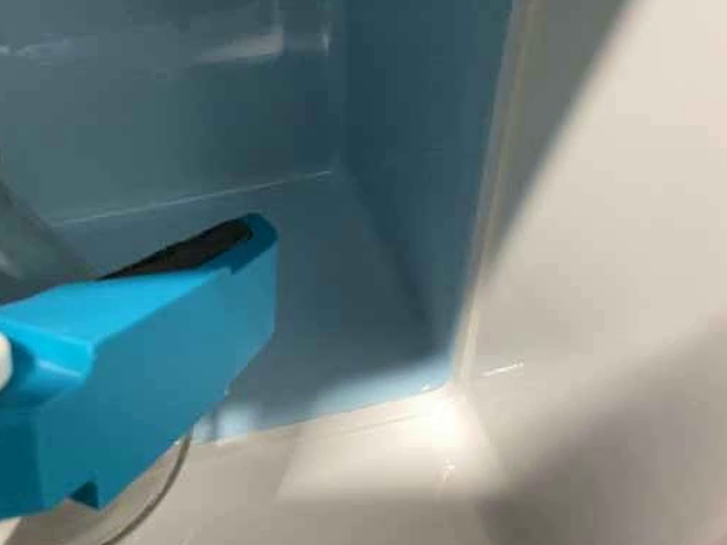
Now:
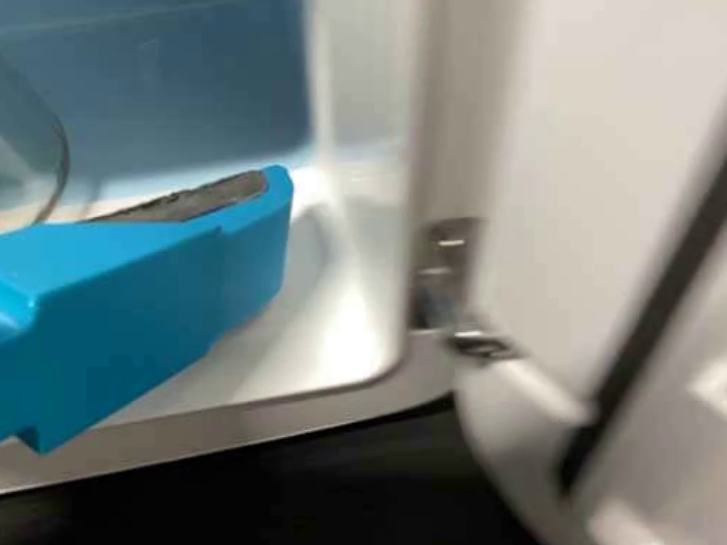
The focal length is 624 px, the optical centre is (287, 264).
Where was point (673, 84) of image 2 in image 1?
out of view
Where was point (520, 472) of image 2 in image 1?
out of view
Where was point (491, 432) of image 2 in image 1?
out of view
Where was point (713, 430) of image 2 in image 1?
out of view
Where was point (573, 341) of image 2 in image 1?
out of view
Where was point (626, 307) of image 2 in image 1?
out of view
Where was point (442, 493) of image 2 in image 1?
out of view
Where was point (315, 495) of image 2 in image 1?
out of view
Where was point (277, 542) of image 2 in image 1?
out of view
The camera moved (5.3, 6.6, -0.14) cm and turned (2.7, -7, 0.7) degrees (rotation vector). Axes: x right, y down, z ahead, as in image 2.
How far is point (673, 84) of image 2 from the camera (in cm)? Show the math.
In image 1: out of view, so can't triangulate
Depth ~ 7.5 cm
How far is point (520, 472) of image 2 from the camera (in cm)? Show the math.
In image 1: out of view, so can't triangulate
Depth ~ 14.4 cm
